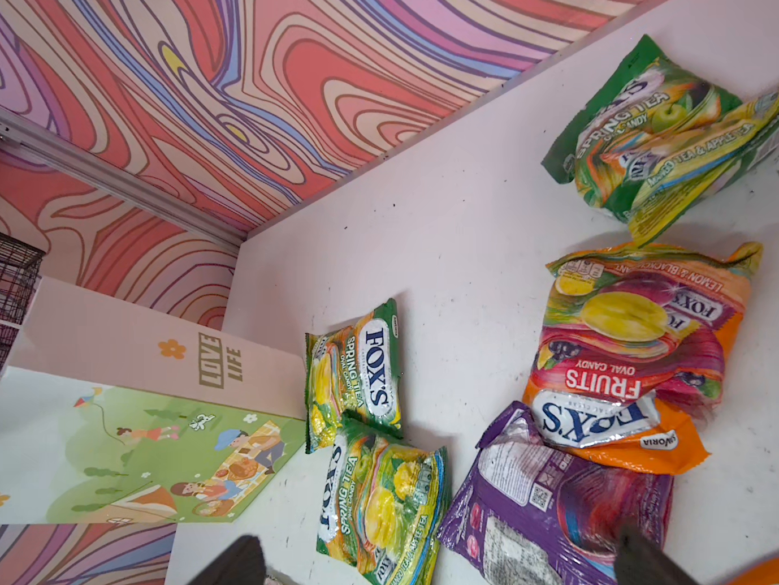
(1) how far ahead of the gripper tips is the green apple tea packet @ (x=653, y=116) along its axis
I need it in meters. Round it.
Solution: Roughly 0.24 m.
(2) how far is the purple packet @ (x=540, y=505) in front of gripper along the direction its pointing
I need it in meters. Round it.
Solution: About 0.10 m.
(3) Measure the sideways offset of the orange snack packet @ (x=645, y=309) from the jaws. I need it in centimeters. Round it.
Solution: Approximately 14 cm right.
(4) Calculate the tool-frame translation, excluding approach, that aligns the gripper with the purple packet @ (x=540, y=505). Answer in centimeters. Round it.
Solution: The gripper should go 7 cm right and 10 cm down.
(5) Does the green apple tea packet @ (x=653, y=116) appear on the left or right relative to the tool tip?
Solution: Right, judging by the image.
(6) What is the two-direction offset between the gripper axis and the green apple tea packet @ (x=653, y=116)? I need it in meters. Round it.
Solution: Move 0.16 m right and 0.10 m up.
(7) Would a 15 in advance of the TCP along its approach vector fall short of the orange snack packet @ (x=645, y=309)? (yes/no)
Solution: no
